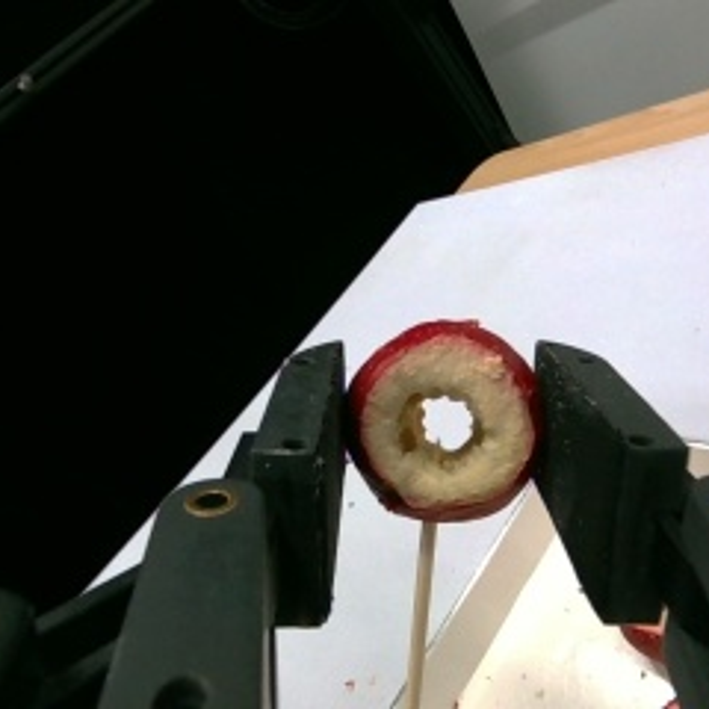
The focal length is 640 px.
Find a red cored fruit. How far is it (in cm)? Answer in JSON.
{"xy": [444, 361], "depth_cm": 8.2}
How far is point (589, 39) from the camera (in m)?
1.440
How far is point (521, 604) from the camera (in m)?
0.230
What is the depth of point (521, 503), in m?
0.242
